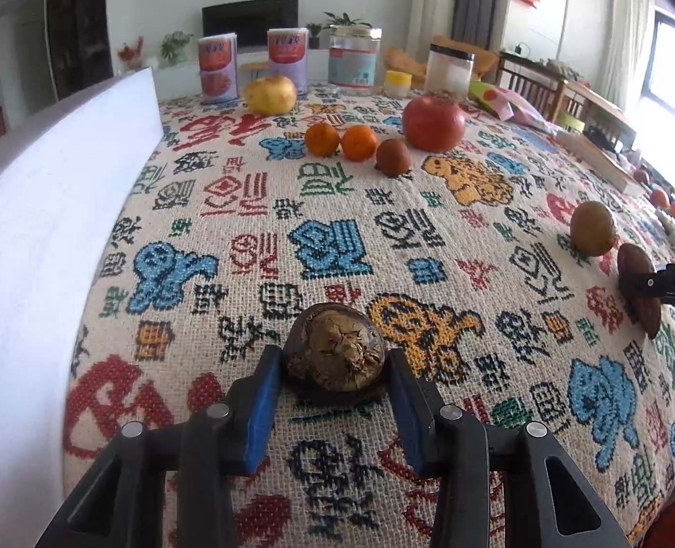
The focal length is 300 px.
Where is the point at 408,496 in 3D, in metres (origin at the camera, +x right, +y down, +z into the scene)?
(0.027, 0.083, 0.086)

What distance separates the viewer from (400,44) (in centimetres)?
215.1

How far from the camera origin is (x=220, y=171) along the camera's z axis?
0.758 feet

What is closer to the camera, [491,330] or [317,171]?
[491,330]

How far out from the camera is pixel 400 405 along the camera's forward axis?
9.0 centimetres

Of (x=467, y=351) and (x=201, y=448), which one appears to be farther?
(x=467, y=351)

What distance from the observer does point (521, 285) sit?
16.1 centimetres

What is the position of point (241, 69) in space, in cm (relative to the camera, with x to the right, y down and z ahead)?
(-78.7, -171.2, 195.8)

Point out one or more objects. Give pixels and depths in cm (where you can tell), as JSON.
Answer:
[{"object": "dark mangosteen", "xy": [334, 353], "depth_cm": 10.2}, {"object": "white board", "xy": [48, 231]}, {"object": "red apple", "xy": [433, 121], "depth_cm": 24.9}, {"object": "darker round fruit", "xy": [394, 156], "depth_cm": 22.2}, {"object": "patterned tablecloth", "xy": [346, 250], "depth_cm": 17.2}]

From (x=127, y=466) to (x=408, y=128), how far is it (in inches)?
12.50

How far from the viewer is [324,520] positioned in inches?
3.11

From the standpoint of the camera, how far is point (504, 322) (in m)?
0.143

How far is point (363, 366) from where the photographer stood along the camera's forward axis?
0.103m

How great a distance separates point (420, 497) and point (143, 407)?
4.72 inches

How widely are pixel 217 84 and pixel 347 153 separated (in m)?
0.299

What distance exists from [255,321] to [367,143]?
178mm

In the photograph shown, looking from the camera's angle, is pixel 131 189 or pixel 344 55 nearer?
pixel 131 189

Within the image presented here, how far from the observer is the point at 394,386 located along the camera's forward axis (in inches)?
3.91
